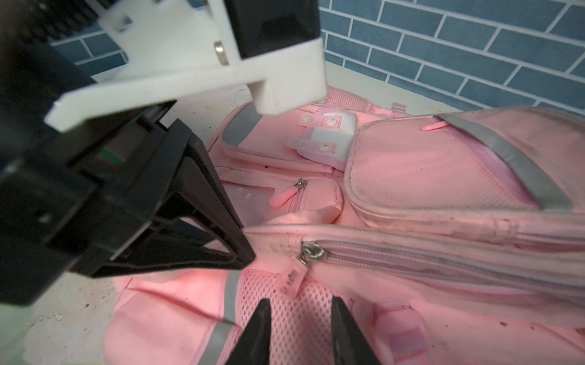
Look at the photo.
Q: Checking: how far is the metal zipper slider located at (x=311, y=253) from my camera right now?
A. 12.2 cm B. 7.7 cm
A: A.
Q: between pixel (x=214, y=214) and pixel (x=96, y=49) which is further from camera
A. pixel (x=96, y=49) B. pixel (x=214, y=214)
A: A.
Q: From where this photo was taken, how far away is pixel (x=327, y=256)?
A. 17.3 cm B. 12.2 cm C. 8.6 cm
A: B.
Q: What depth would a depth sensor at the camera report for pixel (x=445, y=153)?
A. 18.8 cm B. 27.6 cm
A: A.
